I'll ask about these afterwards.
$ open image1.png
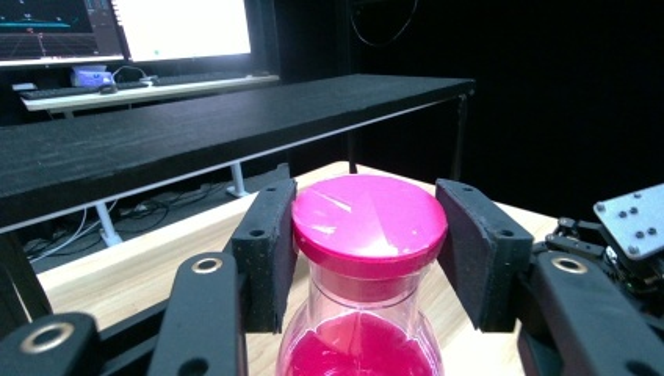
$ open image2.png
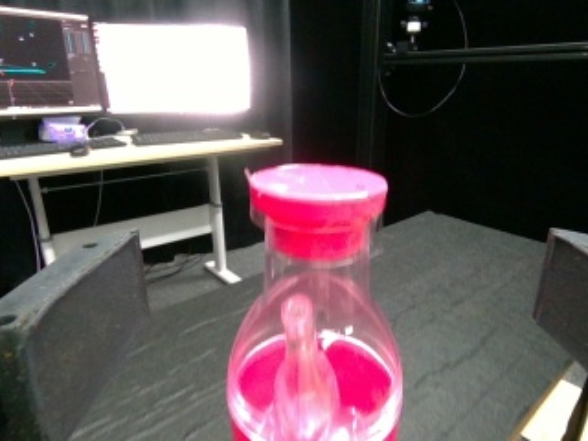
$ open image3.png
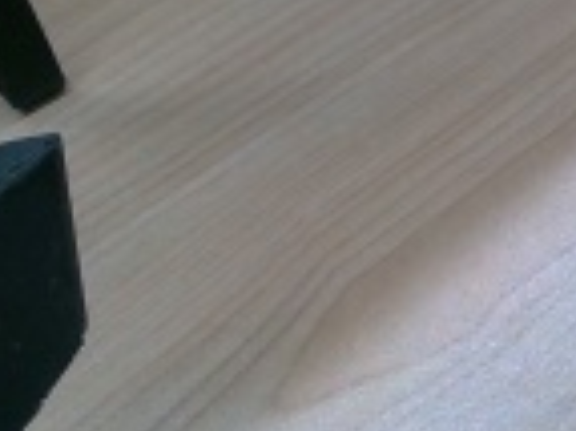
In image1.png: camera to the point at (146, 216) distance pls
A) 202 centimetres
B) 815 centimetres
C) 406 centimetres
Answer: A
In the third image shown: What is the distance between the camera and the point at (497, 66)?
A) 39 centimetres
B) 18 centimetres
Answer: B
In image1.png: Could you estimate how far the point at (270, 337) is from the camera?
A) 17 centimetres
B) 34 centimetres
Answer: B
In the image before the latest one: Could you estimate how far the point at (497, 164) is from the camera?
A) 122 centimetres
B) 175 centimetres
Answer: A
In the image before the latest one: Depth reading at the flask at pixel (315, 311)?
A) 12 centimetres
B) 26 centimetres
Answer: A
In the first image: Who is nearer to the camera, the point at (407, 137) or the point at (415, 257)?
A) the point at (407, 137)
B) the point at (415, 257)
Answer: B
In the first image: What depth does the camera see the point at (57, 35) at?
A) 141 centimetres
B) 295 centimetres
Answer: A
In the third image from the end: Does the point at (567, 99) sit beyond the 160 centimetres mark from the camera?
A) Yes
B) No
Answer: B
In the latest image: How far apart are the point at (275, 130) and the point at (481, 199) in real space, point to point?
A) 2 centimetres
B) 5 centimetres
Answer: B
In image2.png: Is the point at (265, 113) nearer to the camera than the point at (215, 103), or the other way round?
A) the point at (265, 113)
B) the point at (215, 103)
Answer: B
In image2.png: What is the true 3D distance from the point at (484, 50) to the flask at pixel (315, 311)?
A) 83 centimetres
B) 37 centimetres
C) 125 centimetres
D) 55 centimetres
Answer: C
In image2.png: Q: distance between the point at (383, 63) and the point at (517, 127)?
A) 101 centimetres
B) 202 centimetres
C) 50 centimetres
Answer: C
